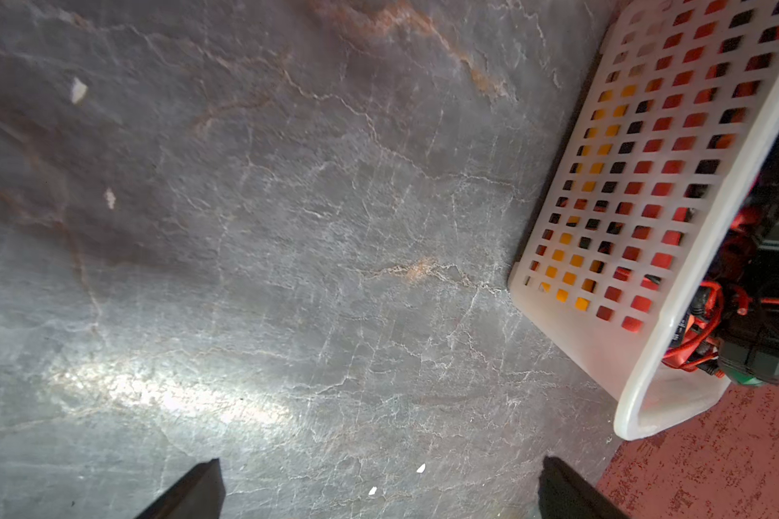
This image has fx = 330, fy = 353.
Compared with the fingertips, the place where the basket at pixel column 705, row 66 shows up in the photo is higher.
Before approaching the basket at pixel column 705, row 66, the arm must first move 156 millimeters right and 107 millimeters up.
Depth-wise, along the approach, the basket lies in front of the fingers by 123 millimeters.
